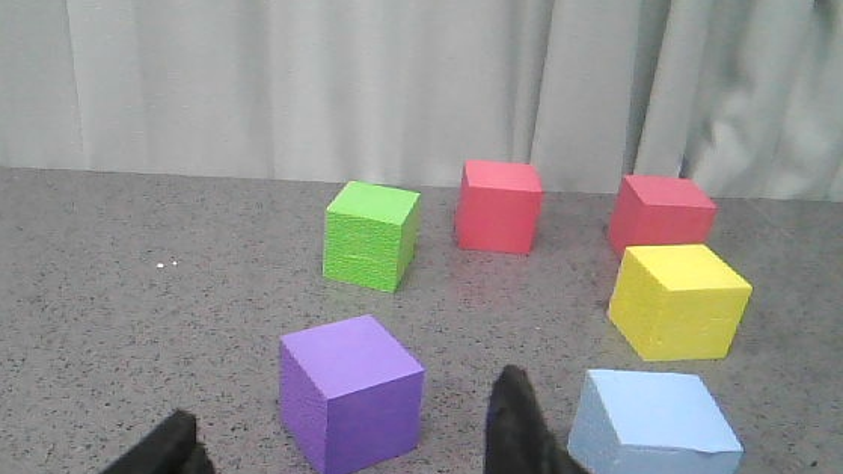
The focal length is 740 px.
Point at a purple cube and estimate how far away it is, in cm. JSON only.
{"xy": [349, 394], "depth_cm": 37.7}
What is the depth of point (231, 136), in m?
0.73
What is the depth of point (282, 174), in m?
0.75
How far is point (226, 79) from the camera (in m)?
0.70
